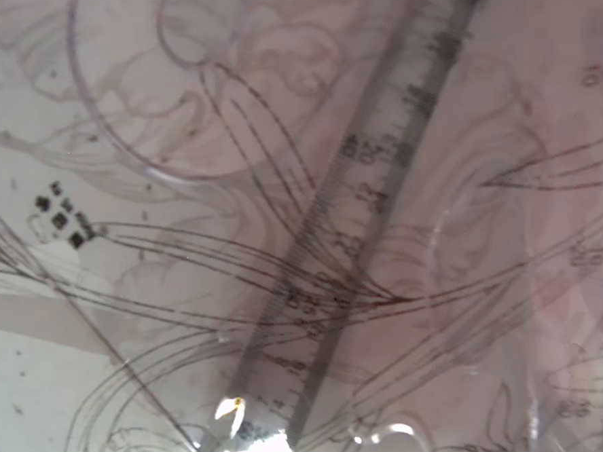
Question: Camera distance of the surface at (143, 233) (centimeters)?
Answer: approx. 10.5 centimeters

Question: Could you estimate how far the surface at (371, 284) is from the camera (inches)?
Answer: approx. 4.0 inches

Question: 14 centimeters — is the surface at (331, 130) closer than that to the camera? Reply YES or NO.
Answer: YES

